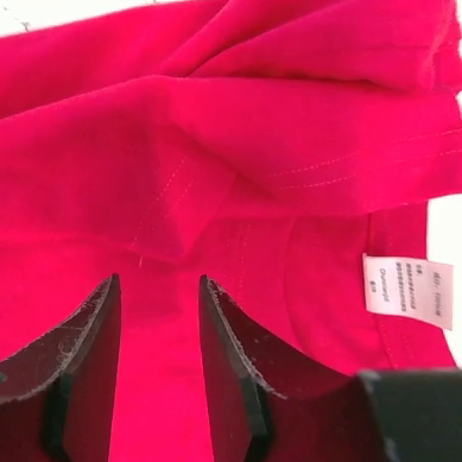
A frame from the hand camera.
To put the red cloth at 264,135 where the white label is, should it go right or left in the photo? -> right
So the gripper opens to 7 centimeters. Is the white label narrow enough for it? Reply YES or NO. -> YES
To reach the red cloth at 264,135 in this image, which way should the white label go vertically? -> up
